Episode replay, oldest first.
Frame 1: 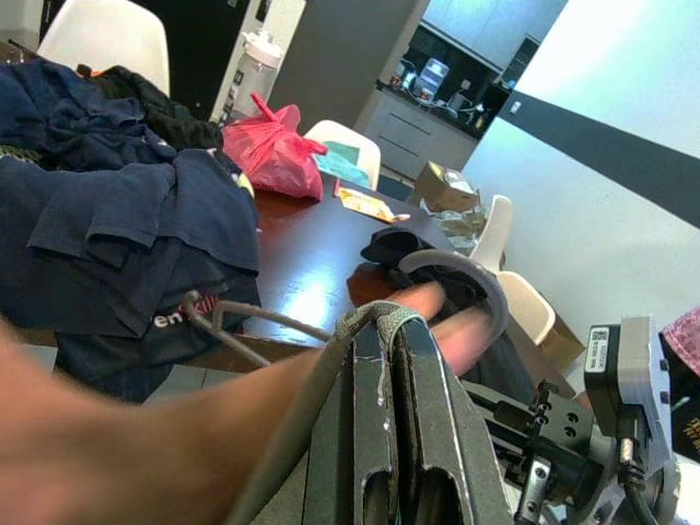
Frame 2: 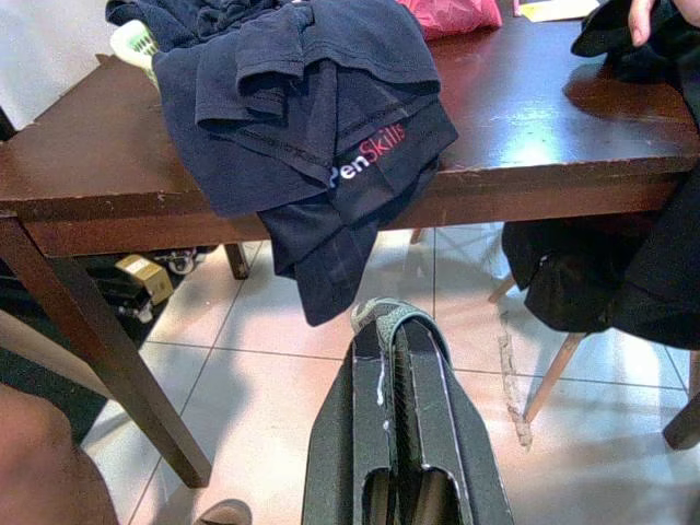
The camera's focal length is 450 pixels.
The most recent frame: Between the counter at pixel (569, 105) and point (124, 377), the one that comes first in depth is the counter at pixel (569, 105).
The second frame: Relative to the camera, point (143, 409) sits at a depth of 63.5 centimetres.
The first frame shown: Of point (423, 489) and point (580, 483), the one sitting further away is point (580, 483).
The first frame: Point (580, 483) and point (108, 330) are 36.5 centimetres apart.
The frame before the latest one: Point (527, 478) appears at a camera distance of 21.8 centimetres.
